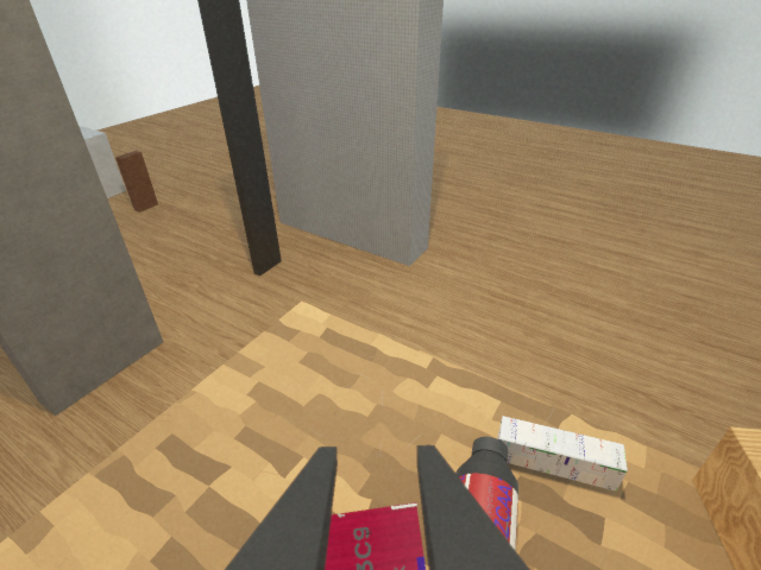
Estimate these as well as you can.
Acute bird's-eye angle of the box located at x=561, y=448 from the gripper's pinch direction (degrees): 18
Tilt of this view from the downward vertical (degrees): 54
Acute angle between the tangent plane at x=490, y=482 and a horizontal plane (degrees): 3
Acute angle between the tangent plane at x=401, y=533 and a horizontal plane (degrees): 31
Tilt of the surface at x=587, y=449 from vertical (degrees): 90
